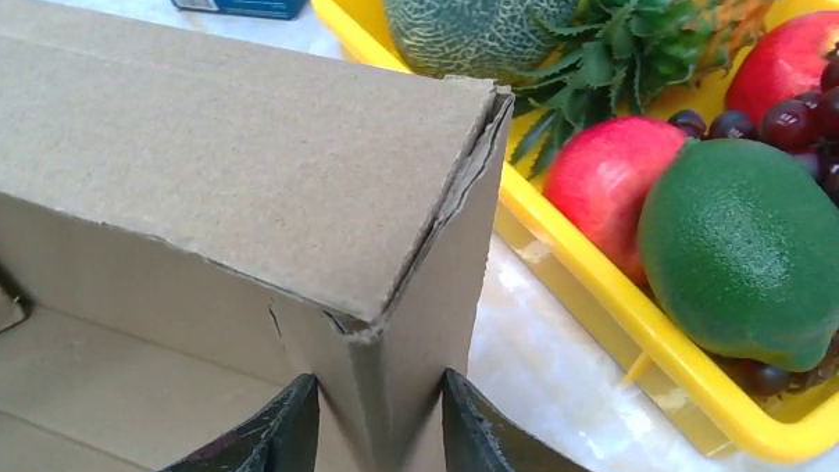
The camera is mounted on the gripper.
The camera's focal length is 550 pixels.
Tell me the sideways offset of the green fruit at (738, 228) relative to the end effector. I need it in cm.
right 11.7
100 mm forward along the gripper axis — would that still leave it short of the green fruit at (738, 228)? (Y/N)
N.
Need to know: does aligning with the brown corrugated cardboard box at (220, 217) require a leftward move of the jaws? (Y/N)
Y.
